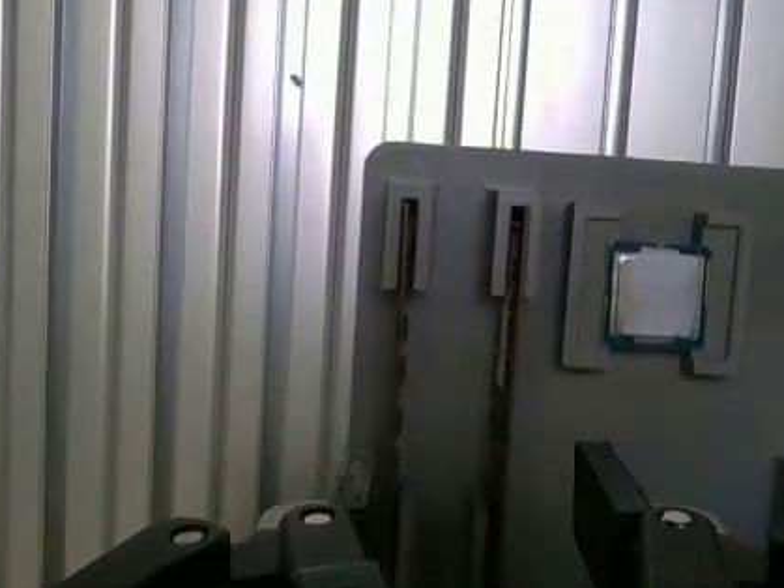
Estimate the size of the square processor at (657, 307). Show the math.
Real size ~ 3.7 cm
Edge pixels: (655, 349), (660, 246)
Size in pixels = sqrt((660 - 655)**2 + (349 - 246)**2) = 103 px
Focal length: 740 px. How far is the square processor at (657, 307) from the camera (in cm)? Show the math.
Distance from the camera = focal length * real size / size in pixels = 740 * 3.7 / 103 = 26.6 cm
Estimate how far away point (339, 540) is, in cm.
10.0
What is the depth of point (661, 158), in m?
0.270
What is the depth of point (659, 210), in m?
0.262
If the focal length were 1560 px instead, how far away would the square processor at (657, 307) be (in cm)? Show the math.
Distance from the camera = focal length * real size / size in pixels = 1560 * 3.7 / 103 = 56.0 cm
